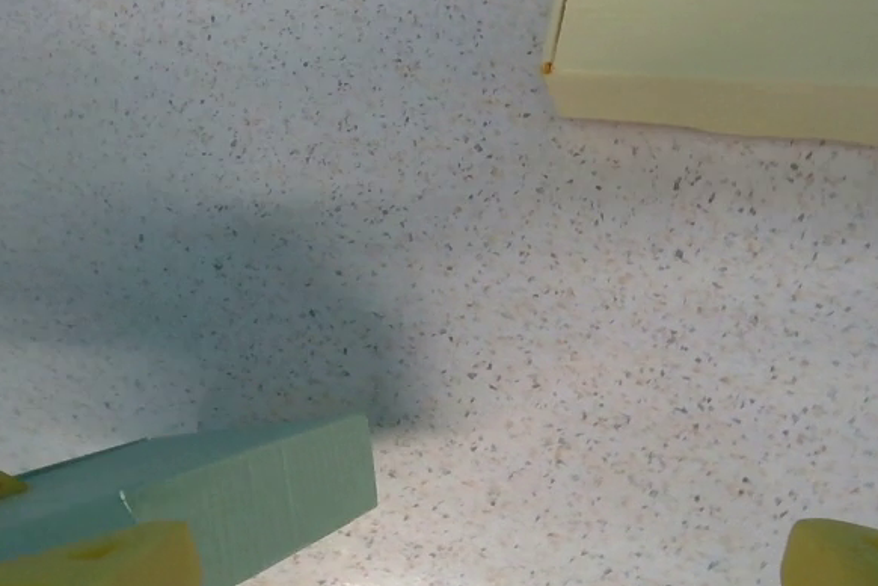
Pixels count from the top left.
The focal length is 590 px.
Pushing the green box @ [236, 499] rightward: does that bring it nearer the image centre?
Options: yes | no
yes
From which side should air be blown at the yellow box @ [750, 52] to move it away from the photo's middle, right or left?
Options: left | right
left
